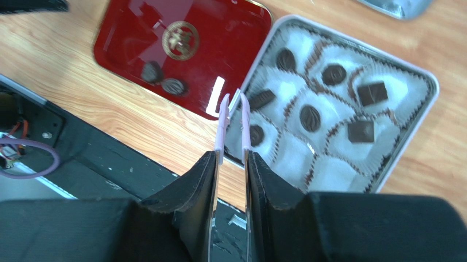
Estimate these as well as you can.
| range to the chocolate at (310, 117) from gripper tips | 18 cm. |
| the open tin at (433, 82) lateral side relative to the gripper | Right. |
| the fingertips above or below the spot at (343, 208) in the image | Above. |
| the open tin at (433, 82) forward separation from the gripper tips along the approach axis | 11 cm. |
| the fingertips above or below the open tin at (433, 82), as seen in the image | Below. |
